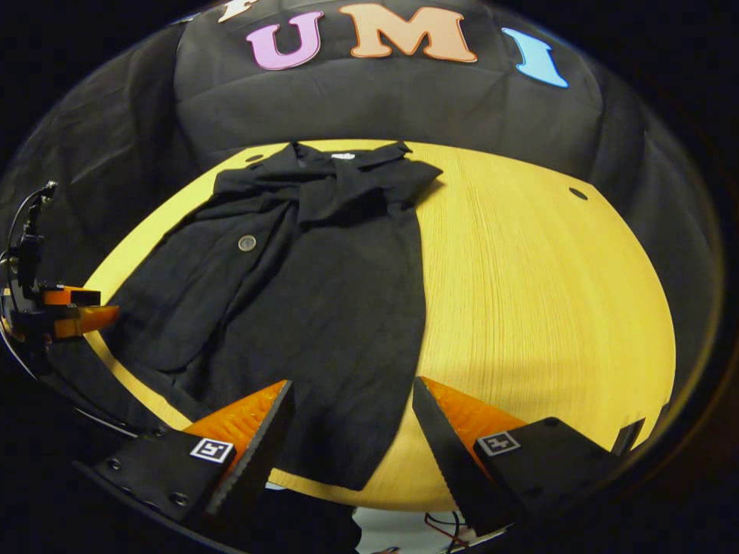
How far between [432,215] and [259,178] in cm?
25.7

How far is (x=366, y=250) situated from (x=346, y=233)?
3.9cm

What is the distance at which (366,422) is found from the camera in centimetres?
14.7

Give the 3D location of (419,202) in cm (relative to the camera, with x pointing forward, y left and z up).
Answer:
(35.2, -7.5, 12.4)

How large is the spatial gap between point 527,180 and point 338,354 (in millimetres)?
599

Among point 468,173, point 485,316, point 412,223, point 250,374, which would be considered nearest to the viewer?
point 250,374

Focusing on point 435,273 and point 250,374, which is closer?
point 250,374

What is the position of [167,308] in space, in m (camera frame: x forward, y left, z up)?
(0.207, 0.216, -0.032)

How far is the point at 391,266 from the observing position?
0.823ft

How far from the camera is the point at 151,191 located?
0.65 m

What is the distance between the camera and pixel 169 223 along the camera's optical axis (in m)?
0.34

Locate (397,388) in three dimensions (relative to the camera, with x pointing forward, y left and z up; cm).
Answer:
(16.5, -2.2, -9.0)

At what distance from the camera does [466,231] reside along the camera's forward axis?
0.30m

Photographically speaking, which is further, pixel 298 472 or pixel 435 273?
pixel 435 273

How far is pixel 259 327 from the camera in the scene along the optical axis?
202 millimetres

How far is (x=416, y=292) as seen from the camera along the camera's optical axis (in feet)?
0.74

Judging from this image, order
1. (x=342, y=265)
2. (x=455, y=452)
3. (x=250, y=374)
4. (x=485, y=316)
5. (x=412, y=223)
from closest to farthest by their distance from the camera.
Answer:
1. (x=455, y=452)
2. (x=250, y=374)
3. (x=485, y=316)
4. (x=342, y=265)
5. (x=412, y=223)

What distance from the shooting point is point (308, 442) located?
5.32 inches

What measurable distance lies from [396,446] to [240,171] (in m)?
0.45

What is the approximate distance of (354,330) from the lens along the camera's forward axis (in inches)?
7.92

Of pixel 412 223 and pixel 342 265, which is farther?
pixel 412 223

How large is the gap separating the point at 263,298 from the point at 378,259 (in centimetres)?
12.1

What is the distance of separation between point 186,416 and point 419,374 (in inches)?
7.73
